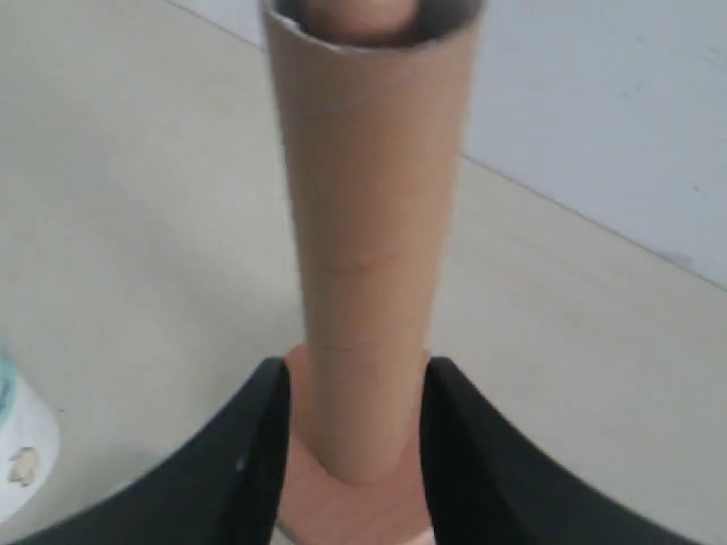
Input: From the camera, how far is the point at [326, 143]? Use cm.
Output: Around 13.3 cm.
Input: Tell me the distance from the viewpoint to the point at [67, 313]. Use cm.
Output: 38.8 cm.
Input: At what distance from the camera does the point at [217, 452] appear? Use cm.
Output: Somewhere near 7.9 cm.
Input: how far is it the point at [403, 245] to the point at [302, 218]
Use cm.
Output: About 3.0 cm.
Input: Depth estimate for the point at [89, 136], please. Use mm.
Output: I'd say 515 mm.
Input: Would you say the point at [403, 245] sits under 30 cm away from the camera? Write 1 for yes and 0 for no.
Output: 1
